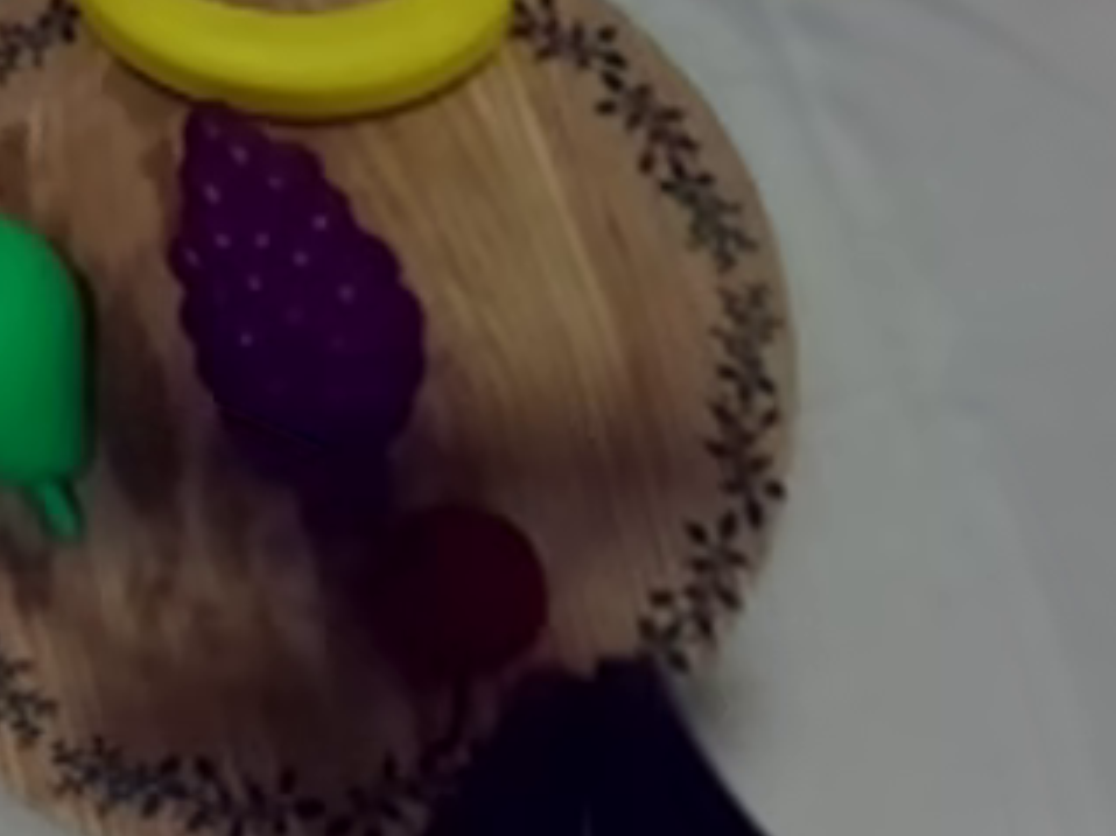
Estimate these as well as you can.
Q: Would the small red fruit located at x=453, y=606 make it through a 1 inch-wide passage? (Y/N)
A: N
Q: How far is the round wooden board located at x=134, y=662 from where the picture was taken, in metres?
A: 0.355 metres
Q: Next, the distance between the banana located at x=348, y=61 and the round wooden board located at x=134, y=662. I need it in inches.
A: 7.2 inches
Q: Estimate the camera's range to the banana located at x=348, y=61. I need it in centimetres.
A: 38.3 centimetres
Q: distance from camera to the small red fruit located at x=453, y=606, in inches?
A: 13.6 inches
